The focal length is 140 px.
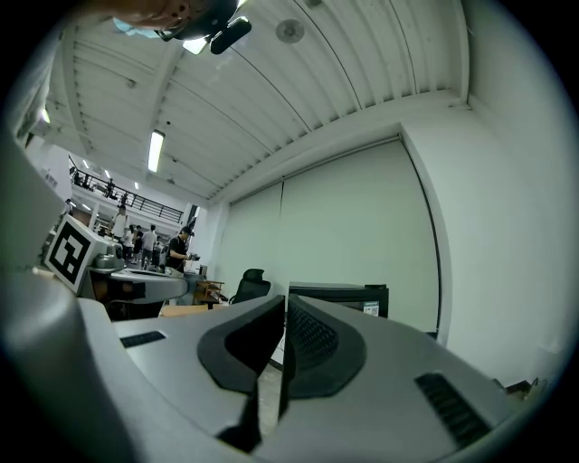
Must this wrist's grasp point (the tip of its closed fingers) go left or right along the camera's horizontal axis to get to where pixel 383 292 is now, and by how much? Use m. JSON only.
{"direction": "right", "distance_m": 0.355}

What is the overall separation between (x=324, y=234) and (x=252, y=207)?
1575 mm

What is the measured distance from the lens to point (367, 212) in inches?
48.83

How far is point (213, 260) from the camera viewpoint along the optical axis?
9.237 feet

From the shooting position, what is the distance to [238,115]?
56.49 inches

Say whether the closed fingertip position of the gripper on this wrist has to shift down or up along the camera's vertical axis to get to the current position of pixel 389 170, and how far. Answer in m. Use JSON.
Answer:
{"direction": "up", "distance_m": 0.663}

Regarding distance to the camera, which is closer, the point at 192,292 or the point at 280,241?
the point at 280,241

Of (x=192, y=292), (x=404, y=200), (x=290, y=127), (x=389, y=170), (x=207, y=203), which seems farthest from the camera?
(x=207, y=203)

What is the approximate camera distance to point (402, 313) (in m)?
0.825

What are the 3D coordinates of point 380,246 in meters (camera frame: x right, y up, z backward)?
(0.804, -0.158, -1.091)

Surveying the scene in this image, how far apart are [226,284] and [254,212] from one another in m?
1.495

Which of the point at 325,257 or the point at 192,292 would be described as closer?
the point at 325,257

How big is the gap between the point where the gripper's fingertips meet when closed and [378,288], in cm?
50.5

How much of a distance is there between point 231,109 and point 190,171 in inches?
71.67

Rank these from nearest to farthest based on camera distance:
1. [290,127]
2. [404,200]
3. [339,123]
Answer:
[404,200], [339,123], [290,127]

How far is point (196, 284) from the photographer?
2311 millimetres

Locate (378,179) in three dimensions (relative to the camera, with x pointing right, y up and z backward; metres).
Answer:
(0.919, 0.516, -1.238)

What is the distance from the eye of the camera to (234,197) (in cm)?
294.2

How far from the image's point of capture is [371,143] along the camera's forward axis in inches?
52.87

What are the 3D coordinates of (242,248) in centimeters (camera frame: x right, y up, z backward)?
(-87.6, -35.1, -237.5)

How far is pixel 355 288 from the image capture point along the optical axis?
44.5 cm

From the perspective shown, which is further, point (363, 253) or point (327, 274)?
point (327, 274)

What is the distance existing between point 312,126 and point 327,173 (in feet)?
2.272

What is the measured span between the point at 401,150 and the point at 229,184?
316.9 centimetres

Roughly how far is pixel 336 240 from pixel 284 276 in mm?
769

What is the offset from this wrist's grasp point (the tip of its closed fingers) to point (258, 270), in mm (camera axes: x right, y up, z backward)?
(-383, -456, -1484)

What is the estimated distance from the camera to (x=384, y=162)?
1.233 m
